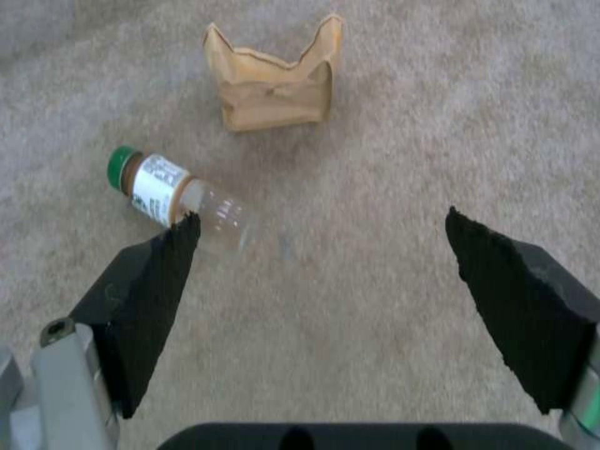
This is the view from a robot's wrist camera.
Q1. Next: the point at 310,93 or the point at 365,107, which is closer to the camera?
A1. point at 310,93

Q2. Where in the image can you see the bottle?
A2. 178,199

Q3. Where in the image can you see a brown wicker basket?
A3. no brown wicker basket in view

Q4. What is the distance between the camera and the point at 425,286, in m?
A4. 0.35

